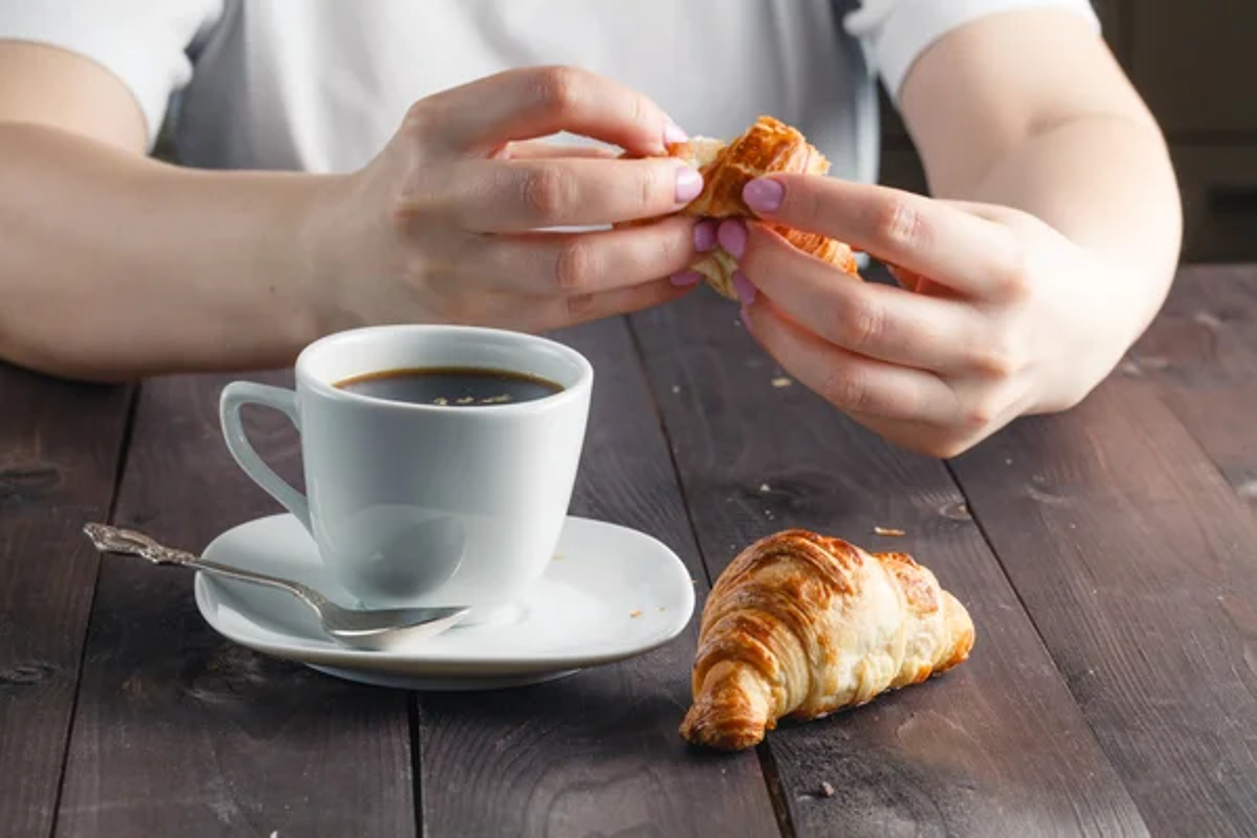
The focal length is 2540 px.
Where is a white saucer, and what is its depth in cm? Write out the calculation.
Pixel: (497, 654)
Endpoints: (200, 608), (690, 612)
Size in the image = √((690 − 200)² + (612 − 608)²) = 490 px
Actual size ≈ 15.1 cm
Depth = focal length × actual size ÷ size in the image = 2540 × 15.1 ÷ 490 = 78.3 cm
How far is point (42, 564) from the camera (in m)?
0.84
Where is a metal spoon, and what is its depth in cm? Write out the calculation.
Pixel: (319, 604)
Endpoints: (84, 528), (453, 625)
Size in the image = √((453 − 84)² + (625 − 528)²) = 382 px
Actual size ≈ 11.4 cm
Depth = focal length × actual size ÷ size in the image = 2540 × 11.4 ÷ 382 = 75.8 cm
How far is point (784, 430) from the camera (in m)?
1.00
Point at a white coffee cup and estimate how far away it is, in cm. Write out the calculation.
Pixel: (426, 464)
Endpoints: (225, 434), (572, 484)
Size in the image = √((572 − 225)² + (484 − 434)²) = 351 px
Actual size ≈ 10.7 cm
Depth = focal length × actual size ÷ size in the image = 2540 × 10.7 ÷ 351 = 77.4 cm
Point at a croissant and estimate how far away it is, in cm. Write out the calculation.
Pixel: (816, 635)
Endpoints: (694, 675), (950, 593)
Size in the image = √((950 − 694)² + (675 − 593)²) = 269 px
Actual size ≈ 8.0 cm
Depth = focal length × actual size ÷ size in the image = 2540 × 8.0 ÷ 269 = 75.5 cm
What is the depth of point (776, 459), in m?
0.96
